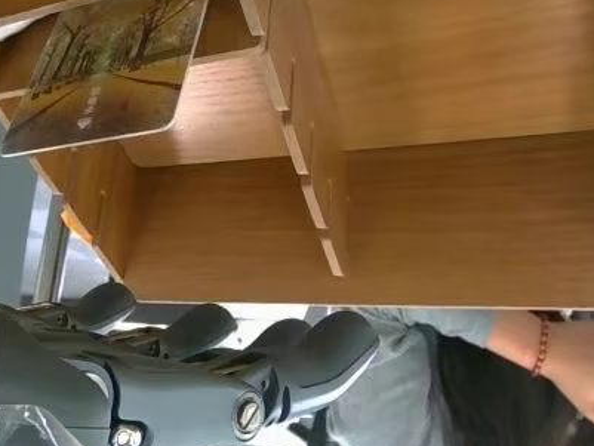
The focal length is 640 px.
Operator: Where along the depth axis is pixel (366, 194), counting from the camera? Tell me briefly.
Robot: Roughly 248 millimetres from the viewpoint.
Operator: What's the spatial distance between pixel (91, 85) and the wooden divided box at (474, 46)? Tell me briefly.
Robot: My estimate is 122 millimetres.
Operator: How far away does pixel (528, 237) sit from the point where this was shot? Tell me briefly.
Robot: 227 millimetres, roughly.
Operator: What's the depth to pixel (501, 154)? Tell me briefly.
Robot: 238 millimetres or so.
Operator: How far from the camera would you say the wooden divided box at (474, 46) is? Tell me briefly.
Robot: Its depth is about 211 millimetres.
